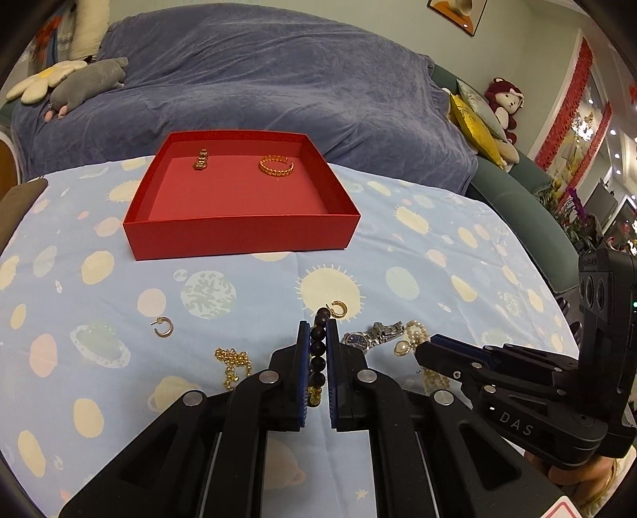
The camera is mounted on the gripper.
Which object lies further away from the lens, pixel (165, 206) or the red box @ (239, 231)?
pixel (165, 206)
Which has the larger distance to the camera, pixel (345, 409) or pixel (119, 180)?
pixel (119, 180)
How far away from the viewer does pixel (225, 432) sit?
4.8 cm
Tell me the distance from the camera to pixel (178, 355).
16.2 cm
Which is the more distant of pixel (161, 249) and pixel (297, 69)?
pixel (297, 69)
How far would I have to move to get from pixel (345, 409) to the red box @ (239, 231) in a straight line?
19.2 cm
